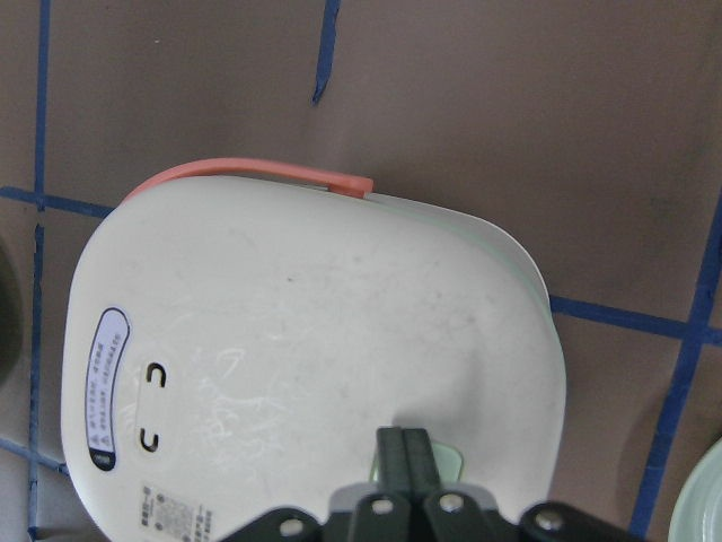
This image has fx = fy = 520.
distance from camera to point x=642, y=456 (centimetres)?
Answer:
30.8 centimetres
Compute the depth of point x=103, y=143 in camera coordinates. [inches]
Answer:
16.0 inches
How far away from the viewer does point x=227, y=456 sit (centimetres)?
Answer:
17.5 centimetres
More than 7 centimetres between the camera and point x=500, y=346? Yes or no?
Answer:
Yes
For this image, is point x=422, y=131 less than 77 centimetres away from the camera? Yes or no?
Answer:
Yes
